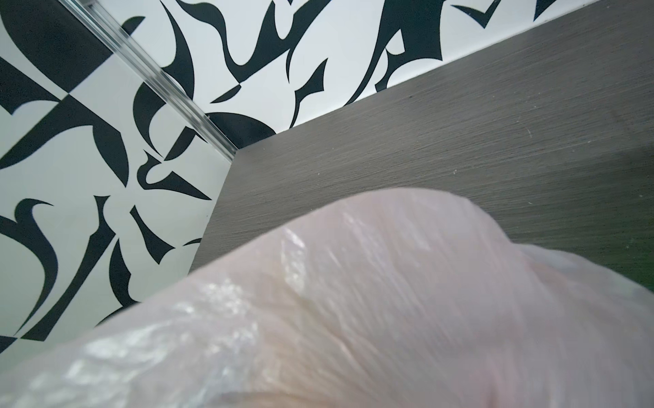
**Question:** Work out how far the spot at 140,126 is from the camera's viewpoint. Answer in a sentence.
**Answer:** The spot at 140,126 is at a depth of 48.5 cm.

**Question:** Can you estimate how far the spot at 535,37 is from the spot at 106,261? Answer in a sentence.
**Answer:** The distance from the spot at 106,261 to the spot at 535,37 is 74.7 cm.

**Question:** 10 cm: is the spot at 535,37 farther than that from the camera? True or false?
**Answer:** True

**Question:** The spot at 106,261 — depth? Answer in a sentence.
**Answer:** The scene depth at the spot at 106,261 is 40.3 cm.

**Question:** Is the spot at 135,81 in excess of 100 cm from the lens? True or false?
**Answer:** False

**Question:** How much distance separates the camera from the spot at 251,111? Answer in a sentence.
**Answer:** The spot at 251,111 has a depth from the camera of 55.9 cm.

